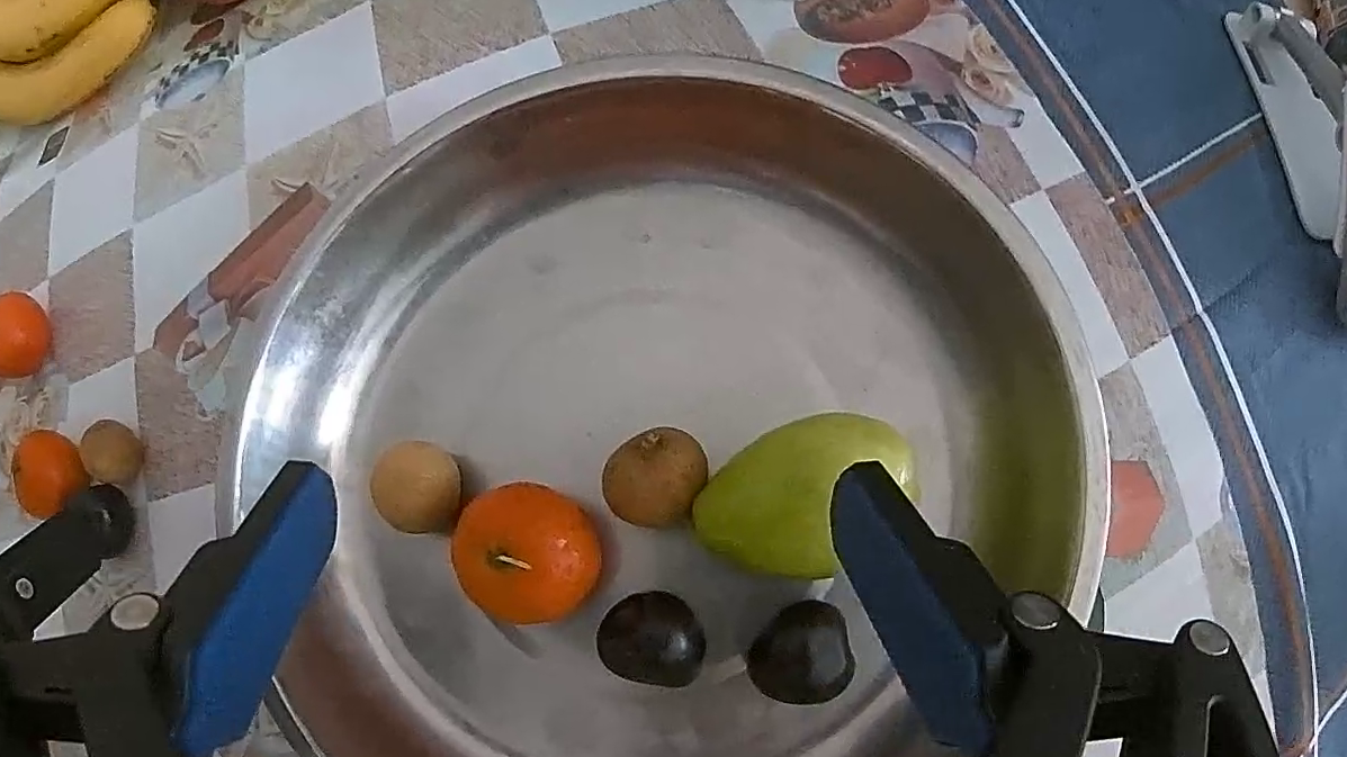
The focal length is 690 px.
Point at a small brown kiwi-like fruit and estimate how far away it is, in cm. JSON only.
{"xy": [653, 476], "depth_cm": 15.8}
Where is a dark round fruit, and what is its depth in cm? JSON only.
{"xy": [653, 639], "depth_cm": 14.4}
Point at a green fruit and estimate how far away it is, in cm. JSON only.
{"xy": [765, 506], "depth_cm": 14.2}
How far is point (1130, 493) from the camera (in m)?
0.143
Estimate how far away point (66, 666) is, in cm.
5.4
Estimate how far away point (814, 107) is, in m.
0.175
